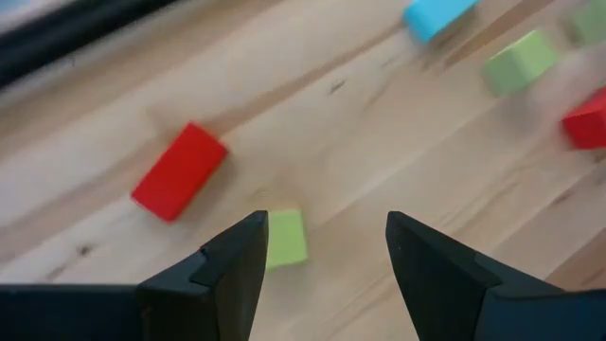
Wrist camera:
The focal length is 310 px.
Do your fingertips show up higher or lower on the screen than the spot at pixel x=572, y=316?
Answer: higher
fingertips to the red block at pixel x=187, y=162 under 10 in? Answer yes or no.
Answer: yes
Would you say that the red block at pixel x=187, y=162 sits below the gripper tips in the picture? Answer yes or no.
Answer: no
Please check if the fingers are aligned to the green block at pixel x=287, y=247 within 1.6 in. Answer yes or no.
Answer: no
